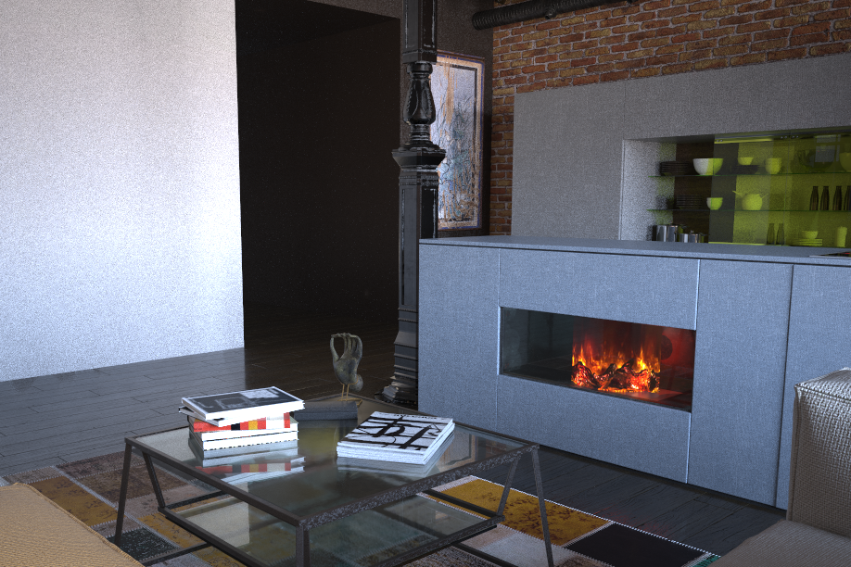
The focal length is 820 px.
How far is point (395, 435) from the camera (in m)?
2.086
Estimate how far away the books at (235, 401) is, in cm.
216.7
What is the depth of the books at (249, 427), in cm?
217.8
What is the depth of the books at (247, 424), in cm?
215.2
